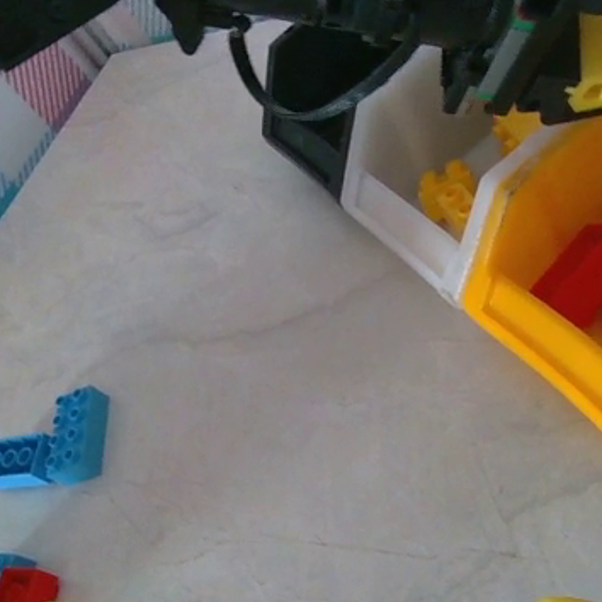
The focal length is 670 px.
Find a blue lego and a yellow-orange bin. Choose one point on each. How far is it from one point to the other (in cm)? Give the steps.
Blue lego: at (14, 461), depth ~ 46.8 cm
Yellow-orange bin: at (565, 189), depth ~ 30.5 cm
Gap in the image plane ~ 35.2 cm
Depth gap = 46.8 - 30.5 = 16.3 cm
Straight-line distance = sqrt(gap in the image plane**2 + depth gap**2) = sqrt(35.2**2 + 16.3**2) = 38.8 cm
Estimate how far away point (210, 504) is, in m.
0.393
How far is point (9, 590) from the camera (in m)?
0.409
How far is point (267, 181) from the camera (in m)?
0.517
